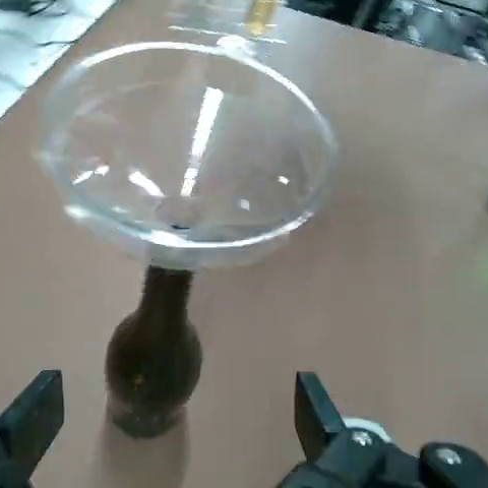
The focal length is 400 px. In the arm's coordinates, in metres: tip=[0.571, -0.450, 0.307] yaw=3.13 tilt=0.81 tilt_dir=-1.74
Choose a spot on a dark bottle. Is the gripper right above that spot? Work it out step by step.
Dark bottle: pixel (155, 356)
Spot straight below the gripper: (150, 485)
Error right in the image ~ -0.010 m
Error up in the image ~ 0.061 m
Image right, in the arm's axes = (cos(yaw), sin(yaw)) = (cos(3.13), sin(3.13)) = (-1.000, 0.012)
Image up, in the arm's axes = (-sin(yaw), cos(yaw)) = (-0.012, -1.000)
Move = error right * image right + error up * image up = -0.010 * (-1.000, 0.012) + 0.061 * (-0.012, -1.000) = (0.009, -0.061) m
Target = tip + move = (0.571, -0.450) + (0.009, -0.061) = (0.580, -0.511) m
Length of the move = sqrt(0.009**2 + (-0.061)**2) = 0.062 m
Lined up (within 0.02 m)? 0.062 >= 0.02, so no
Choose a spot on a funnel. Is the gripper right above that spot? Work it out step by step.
Funnel: pixel (185, 153)
Spot straight below the gripper: (150, 485)
Error right in the image ~ -0.004 m
Error up in the image ~ 0.108 m
Image right, in the arm's axes = (cos(yaw), sin(yaw)) = (cos(3.13), sin(3.13)) = (-1.000, 0.012)
Image up, in the arm's axes = (-sin(yaw), cos(yaw)) = (-0.012, -1.000)
Move = error right * image right + error up * image up = -0.004 * (-1.000, 0.012) + 0.108 * (-0.012, -1.000) = (0.003, -0.108) m
Target = tip + move = (0.571, -0.450) + (0.003, -0.108) = (0.574, -0.558) m
Length of the move = sqrt(0.003**2 + (-0.108)**2) = 0.108 m
Lined up (within 0.02 m)? 0.108 >= 0.02, so no
